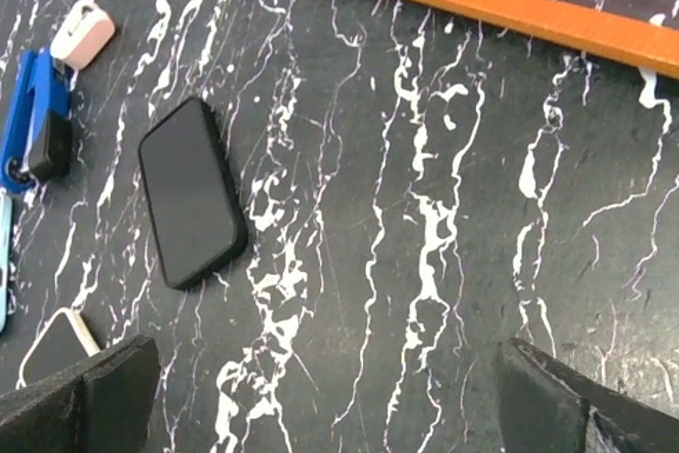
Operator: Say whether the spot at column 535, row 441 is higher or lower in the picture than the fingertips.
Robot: lower
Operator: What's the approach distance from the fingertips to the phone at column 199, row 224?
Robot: 22.7 cm
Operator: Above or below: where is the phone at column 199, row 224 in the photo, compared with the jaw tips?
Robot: above
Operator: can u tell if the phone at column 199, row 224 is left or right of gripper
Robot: left
